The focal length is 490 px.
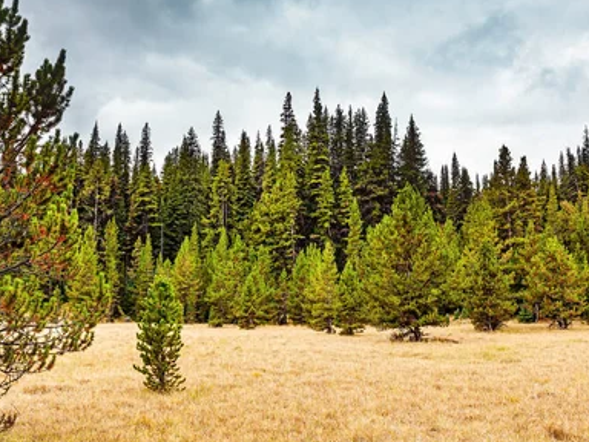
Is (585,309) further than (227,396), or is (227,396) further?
(585,309)

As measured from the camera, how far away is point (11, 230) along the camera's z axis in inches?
360

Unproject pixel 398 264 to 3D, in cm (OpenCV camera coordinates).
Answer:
(640, 266, 3020)

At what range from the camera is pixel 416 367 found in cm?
1868

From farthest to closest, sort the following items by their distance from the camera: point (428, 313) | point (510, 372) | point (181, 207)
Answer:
1. point (181, 207)
2. point (428, 313)
3. point (510, 372)

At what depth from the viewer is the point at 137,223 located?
74670mm

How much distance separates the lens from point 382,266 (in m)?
30.5

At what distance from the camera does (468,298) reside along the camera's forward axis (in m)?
40.1

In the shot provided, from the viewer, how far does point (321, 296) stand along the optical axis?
39232mm

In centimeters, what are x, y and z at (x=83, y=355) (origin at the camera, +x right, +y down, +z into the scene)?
(-1030, 654, 2565)

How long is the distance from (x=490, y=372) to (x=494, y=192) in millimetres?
45355

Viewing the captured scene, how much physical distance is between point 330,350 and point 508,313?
1853 cm

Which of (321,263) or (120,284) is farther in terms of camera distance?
(120,284)

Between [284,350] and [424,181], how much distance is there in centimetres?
4749

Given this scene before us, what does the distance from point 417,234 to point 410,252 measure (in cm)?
123

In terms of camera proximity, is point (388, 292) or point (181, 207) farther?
point (181, 207)

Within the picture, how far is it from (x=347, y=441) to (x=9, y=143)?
25.8ft

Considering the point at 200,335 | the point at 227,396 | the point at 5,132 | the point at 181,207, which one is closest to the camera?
the point at 5,132

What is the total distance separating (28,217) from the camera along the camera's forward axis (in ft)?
29.2

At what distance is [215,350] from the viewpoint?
2615 centimetres

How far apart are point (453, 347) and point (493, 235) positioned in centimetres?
2719

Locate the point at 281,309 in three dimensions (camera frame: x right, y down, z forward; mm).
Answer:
(-1138, 8408, 48403)

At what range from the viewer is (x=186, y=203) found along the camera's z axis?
246 feet
